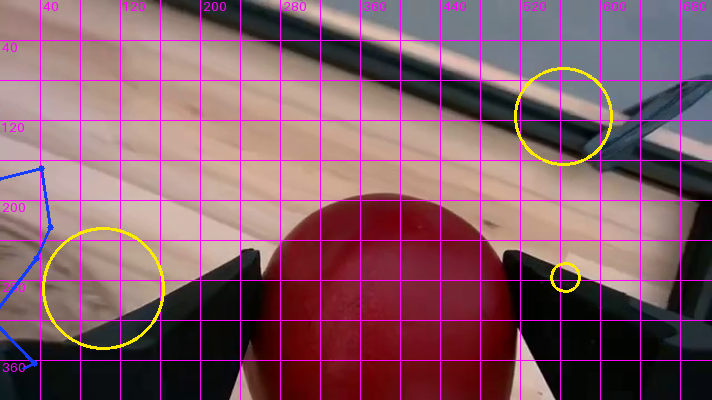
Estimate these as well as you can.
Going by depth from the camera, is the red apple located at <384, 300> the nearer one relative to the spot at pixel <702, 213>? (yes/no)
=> Yes.
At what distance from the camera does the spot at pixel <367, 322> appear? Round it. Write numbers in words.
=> Eight centimetres.
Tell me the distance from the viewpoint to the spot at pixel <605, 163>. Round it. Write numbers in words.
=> Twenty-four centimetres.
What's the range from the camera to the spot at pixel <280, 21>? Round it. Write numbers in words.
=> Twenty-seven centimetres.
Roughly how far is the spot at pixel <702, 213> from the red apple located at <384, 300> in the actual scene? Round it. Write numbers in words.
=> Twenty-nine centimetres.
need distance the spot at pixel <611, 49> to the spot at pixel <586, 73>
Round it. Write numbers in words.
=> Three centimetres.
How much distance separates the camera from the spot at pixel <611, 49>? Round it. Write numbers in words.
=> Twenty-seven centimetres.
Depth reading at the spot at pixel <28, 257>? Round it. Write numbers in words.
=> Twenty-six centimetres.
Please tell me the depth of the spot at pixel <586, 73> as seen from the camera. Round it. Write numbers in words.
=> Twenty-six centimetres.
